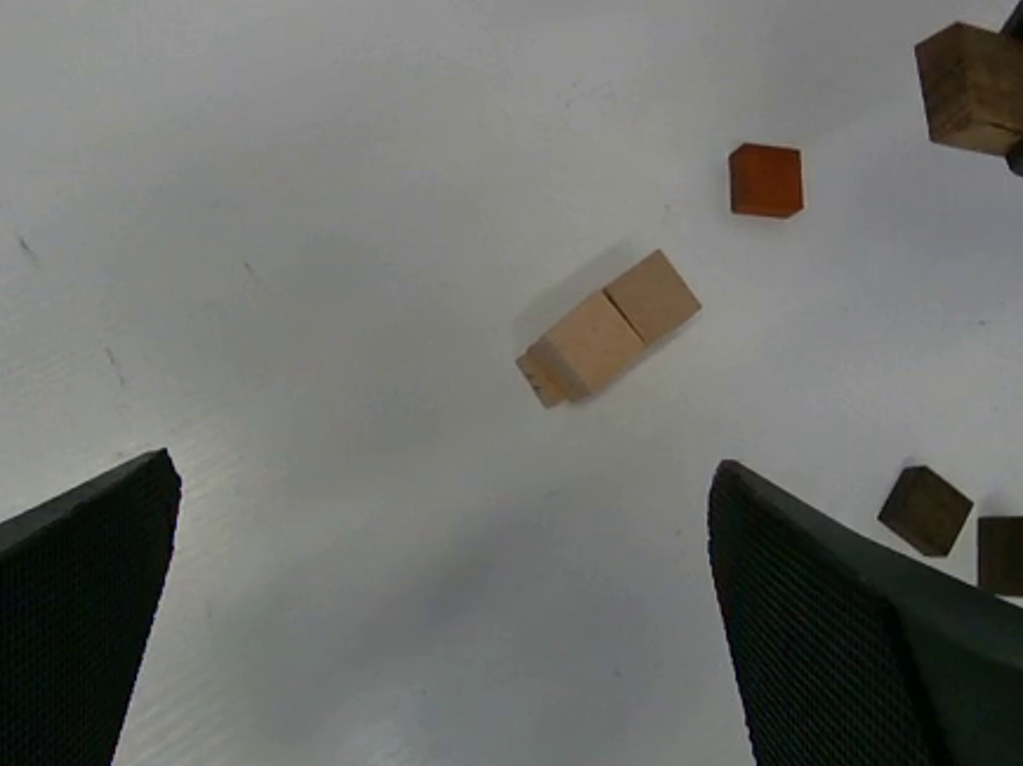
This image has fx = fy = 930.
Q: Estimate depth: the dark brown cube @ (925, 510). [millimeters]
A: 405 millimeters from the camera.
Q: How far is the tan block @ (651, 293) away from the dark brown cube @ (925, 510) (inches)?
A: Best guess: 6.4 inches.
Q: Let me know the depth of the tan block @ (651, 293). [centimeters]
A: Estimated at 36.5 centimeters.
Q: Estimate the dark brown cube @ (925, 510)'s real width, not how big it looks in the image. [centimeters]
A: About 3.3 centimeters.
